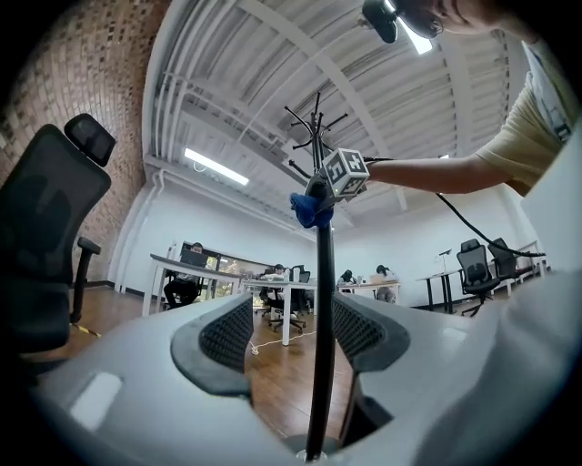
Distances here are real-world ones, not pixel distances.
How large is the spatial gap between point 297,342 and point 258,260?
107.99 inches

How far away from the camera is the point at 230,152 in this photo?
91.62 inches

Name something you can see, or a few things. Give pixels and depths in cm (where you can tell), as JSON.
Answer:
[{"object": "pole", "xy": [318, 364]}, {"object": "cloth", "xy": [311, 210], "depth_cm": 36.2}]

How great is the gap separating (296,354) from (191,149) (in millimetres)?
2913

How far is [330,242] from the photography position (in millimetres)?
369

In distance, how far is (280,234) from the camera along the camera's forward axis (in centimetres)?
457.7

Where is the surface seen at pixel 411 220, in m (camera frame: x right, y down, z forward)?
(3.242, -0.201, 3.067)

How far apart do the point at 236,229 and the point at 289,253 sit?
6.499 feet

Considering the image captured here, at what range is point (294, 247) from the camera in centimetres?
489.2

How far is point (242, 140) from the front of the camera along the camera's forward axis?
1.912 metres

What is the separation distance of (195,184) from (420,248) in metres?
5.392

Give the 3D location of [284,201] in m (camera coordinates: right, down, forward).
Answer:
(-0.243, -0.741, 3.777)

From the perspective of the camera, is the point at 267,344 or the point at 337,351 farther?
the point at 267,344

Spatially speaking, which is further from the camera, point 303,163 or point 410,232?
point 410,232

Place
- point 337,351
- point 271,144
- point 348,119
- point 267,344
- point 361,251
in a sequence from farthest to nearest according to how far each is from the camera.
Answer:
point 361,251
point 271,144
point 348,119
point 267,344
point 337,351

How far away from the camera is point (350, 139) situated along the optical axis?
200.3cm

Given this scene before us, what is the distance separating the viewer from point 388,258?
327.9cm

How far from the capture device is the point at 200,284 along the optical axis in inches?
78.57
